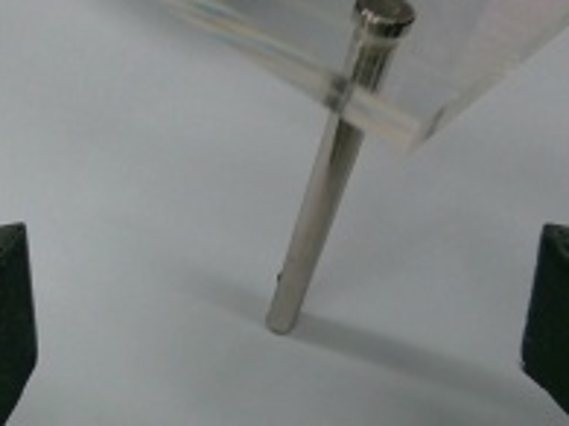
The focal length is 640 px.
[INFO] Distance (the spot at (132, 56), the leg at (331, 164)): 9.3 centimeters
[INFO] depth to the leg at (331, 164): 9.7 centimeters
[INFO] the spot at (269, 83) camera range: 16.2 centimeters
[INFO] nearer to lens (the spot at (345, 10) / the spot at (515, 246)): the spot at (515, 246)
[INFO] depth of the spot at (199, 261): 13.5 centimeters
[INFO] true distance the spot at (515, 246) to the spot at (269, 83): 7.0 centimeters
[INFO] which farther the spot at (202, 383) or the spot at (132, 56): the spot at (132, 56)
